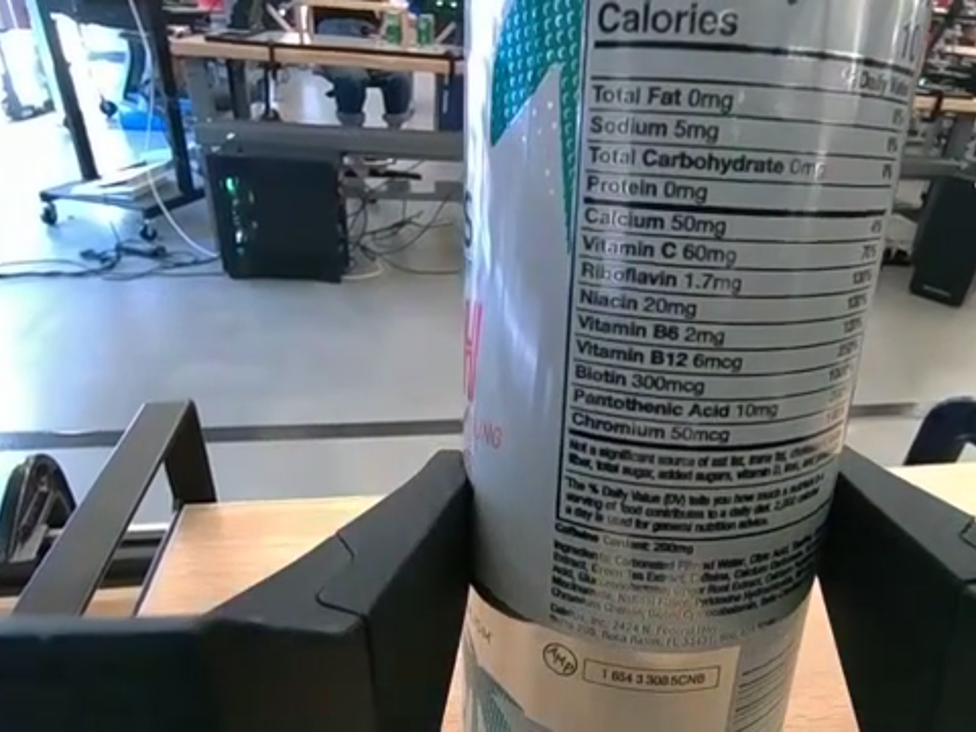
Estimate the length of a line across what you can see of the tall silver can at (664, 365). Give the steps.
Physical size ≈ 4.8 cm
Edges: (466, 364), (856, 367)
Apparent size = √((856 − 466)² + (367 − 364)²) = 390 px
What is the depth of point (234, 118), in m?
2.614
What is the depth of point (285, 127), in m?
2.542
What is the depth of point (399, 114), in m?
2.828
